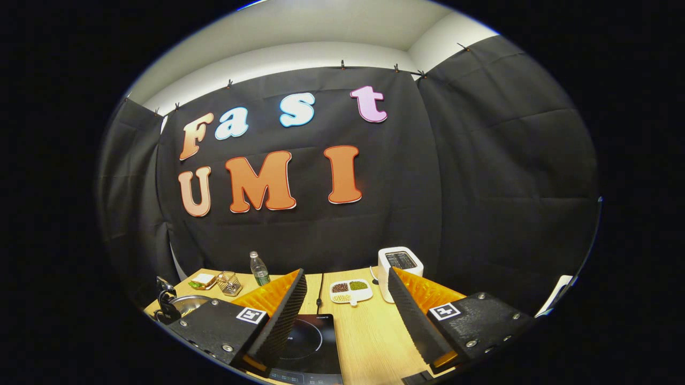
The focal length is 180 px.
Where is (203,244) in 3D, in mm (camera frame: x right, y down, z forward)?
(-788, 307, 686)

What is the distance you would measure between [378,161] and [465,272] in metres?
0.866

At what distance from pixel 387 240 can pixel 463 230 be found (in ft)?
1.420

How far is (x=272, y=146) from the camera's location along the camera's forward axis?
0.764 metres

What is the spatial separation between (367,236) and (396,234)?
15.5 centimetres

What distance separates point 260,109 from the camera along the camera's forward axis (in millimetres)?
745

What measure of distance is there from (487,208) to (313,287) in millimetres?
901

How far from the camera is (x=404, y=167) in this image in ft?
2.741

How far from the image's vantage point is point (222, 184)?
0.717 m

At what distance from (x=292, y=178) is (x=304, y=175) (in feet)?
0.183

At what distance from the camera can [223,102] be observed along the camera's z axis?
0.698 m

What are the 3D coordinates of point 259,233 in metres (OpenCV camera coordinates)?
(-0.418, 0.210, 0.767)

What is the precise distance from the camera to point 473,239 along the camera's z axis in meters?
0.680

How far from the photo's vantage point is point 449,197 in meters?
0.823

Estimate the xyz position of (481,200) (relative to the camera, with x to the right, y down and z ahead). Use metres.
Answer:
(0.682, 0.024, 0.651)

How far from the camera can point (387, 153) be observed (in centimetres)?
82.6

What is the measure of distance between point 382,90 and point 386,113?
0.643 feet

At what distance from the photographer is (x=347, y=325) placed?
36.6 cm
